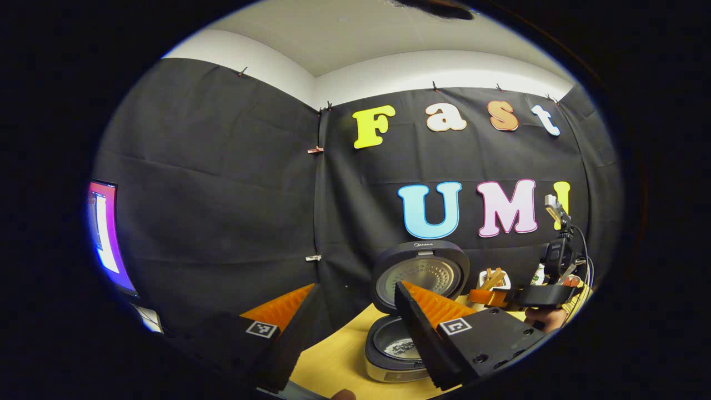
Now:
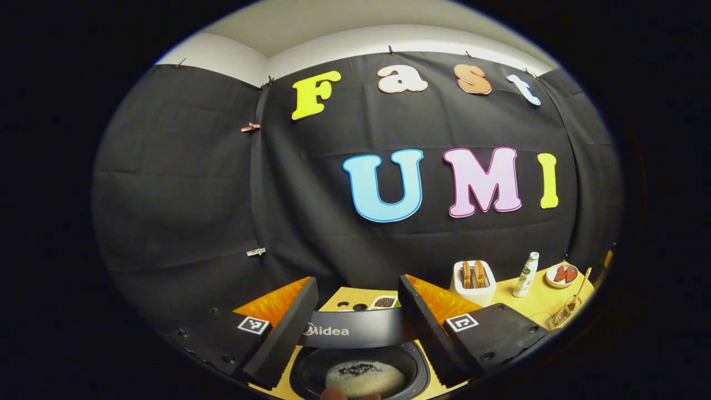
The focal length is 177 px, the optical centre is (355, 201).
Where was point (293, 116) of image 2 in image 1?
[355, 145]
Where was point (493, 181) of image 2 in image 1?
[515, 208]
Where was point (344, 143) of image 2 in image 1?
[399, 173]
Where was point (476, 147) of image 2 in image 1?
[503, 180]
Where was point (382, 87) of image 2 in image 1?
[430, 125]
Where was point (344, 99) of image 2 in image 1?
[399, 134]
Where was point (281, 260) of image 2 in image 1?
[333, 267]
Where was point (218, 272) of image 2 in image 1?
[277, 271]
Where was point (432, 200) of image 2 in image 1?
[466, 223]
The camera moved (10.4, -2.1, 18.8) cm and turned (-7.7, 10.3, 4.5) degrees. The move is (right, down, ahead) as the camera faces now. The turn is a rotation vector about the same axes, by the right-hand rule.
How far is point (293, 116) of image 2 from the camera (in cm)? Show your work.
Match in image 1: (355, 145)
Lens distortion: too large to triangulate
Estimated depth: about 79.9 cm
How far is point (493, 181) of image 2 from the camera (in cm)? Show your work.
Match in image 1: (515, 208)
Lens distortion: too large to triangulate
Estimated depth: about 56.2 cm
